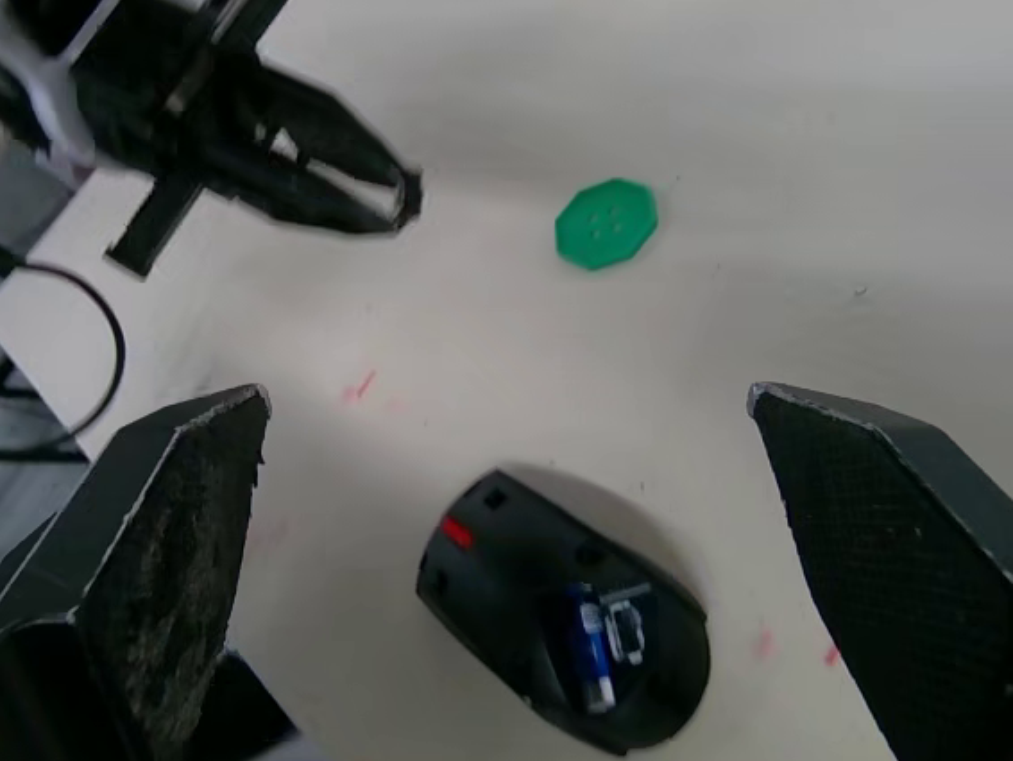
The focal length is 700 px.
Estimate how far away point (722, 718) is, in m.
0.200
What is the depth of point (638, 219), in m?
0.291
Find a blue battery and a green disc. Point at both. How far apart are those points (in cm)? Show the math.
Blue battery: pixel (589, 650), depth ≈ 21.0 cm
Green disc: pixel (609, 221), depth ≈ 29.9 cm
Offset in the image plane ≈ 15.0 cm
Depth offset = 29.9 − 21.0 = 8.9 cm
Straight-line distance = √(offset in the image plane² + depth offset²) = √(15.0² + 8.9²) = 17.4 cm
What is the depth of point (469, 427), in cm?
29.5
